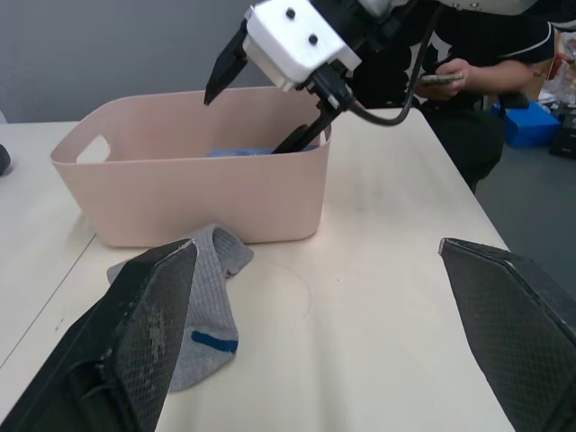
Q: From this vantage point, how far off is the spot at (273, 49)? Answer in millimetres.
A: 192 mm
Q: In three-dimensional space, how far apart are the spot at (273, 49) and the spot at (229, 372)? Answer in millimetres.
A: 196 mm
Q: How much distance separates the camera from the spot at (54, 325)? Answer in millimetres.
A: 272 mm
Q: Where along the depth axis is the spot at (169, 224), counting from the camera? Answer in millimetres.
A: 297 mm
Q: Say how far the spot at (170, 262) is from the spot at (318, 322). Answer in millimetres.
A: 192 mm
